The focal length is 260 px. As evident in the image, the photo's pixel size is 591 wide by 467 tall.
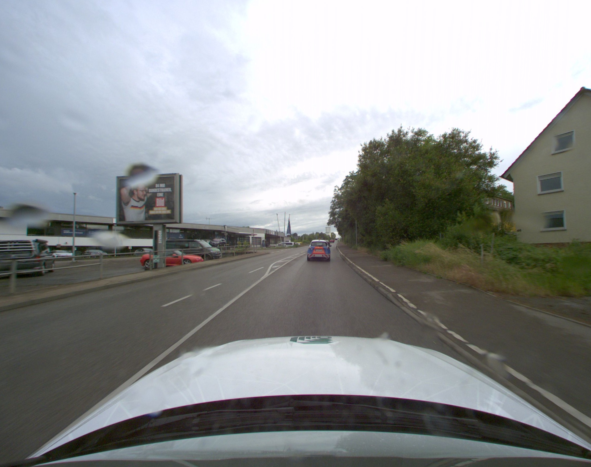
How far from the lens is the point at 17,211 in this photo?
115 ft

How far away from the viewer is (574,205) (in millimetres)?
16504

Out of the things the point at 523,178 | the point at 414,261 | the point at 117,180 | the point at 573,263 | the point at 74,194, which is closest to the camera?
the point at 573,263

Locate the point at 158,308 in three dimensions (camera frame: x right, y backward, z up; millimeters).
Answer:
(-3092, -5916, -1680)

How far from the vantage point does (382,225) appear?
18.0m

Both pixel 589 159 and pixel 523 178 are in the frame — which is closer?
pixel 589 159

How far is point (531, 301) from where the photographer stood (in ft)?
17.8

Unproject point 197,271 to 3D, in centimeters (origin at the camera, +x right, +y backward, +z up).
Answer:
(-475, -1267, -185)

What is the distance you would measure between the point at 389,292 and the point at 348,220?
31246mm

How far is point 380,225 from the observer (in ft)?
59.7

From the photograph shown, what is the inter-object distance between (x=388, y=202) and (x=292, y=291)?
12.6 meters

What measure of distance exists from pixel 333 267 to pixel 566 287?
30.8 feet

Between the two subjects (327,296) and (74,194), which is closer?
(327,296)

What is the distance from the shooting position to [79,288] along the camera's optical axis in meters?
7.88

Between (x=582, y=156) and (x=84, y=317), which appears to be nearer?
(x=84, y=317)

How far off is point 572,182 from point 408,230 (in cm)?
1139

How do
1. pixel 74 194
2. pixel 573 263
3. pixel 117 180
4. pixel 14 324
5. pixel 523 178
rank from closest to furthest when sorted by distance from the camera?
pixel 14 324 < pixel 573 263 < pixel 117 180 < pixel 523 178 < pixel 74 194

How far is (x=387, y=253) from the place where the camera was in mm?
15700

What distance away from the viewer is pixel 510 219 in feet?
92.1

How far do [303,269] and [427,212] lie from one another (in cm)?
946

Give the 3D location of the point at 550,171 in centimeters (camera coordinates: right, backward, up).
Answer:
(1837, -1762, 440)

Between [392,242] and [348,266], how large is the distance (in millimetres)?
4905

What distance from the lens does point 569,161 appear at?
660 inches
